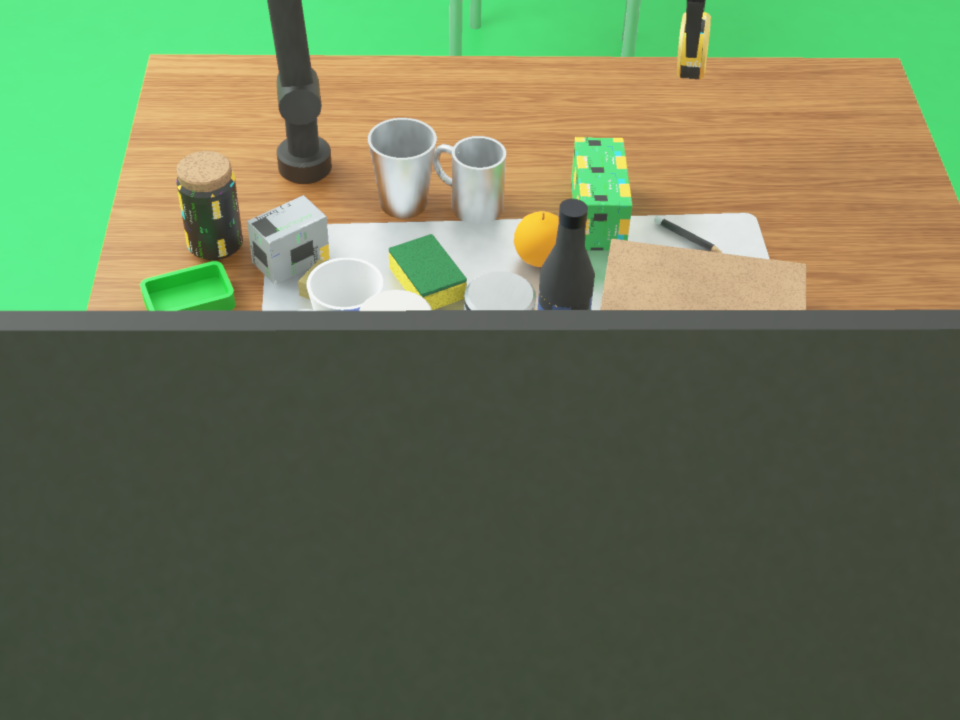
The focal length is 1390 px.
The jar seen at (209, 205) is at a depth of 165 cm.
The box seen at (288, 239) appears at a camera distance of 166 cm.
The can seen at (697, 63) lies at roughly 177 cm from the camera.
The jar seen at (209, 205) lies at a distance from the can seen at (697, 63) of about 64 cm.
